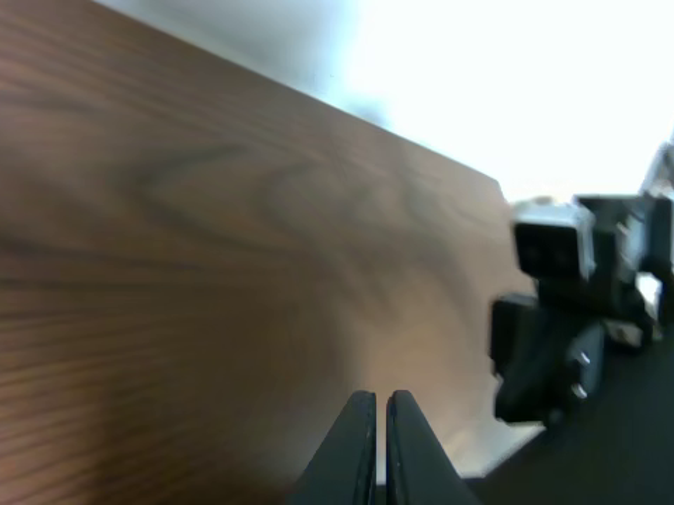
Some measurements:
Would you say the spot at (443,117) or the spot at (516,197) is farther from the camera?
Answer:
The spot at (516,197) sits farther back.
Tell me how far into the scene the spot at (65,75) sits, measured from the camera. [cm] No need to be exact.
Answer:
Maybe 23 cm.
Measure the straight-line distance from the spot at (65,75) to the spot at (516,197). [cm] No need to be exact.
Answer:
Roughly 95 cm.
what is distance of the spot at (523,170) to the camera
[cm] No need to be exact.
Answer:
Approximately 89 cm.
what depth is the spot at (47,146) at
[cm] No need to be exact.
Answer:
Maybe 21 cm.
